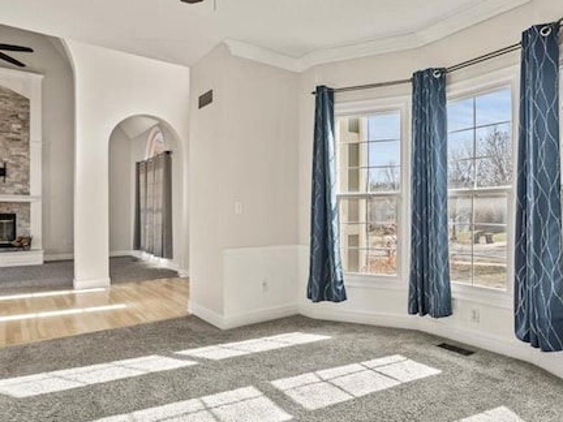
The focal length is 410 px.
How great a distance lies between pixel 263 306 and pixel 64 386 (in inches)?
77.5

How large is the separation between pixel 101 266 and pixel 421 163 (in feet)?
16.3

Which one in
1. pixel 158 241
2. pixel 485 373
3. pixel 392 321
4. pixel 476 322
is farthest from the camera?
pixel 158 241

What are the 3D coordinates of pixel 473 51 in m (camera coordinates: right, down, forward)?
(1.60, -1.33, 3.32)

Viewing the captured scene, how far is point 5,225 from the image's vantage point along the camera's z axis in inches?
354

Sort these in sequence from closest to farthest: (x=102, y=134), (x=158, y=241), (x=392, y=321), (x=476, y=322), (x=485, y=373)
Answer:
1. (x=485, y=373)
2. (x=476, y=322)
3. (x=392, y=321)
4. (x=102, y=134)
5. (x=158, y=241)

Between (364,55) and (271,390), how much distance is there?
10.5 ft

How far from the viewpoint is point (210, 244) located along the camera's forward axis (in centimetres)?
434

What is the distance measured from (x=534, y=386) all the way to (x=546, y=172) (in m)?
1.38

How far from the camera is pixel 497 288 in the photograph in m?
3.20

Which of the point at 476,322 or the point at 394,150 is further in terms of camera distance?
the point at 394,150

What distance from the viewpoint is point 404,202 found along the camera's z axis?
12.8ft

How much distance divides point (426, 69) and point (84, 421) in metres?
3.58

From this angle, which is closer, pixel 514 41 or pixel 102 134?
pixel 514 41

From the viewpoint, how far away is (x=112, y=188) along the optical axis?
1048cm

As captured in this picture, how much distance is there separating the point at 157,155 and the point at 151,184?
2.22 ft

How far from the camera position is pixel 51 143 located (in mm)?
9541

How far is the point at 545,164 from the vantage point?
2.57 m

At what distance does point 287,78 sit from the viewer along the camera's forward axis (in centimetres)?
453

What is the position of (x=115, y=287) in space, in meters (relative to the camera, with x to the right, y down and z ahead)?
(-2.45, 1.13, 6.34)

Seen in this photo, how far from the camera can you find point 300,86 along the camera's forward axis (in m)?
4.60

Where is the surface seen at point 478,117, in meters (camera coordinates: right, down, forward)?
(1.68, -0.79, 3.38)

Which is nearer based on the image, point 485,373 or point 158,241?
point 485,373
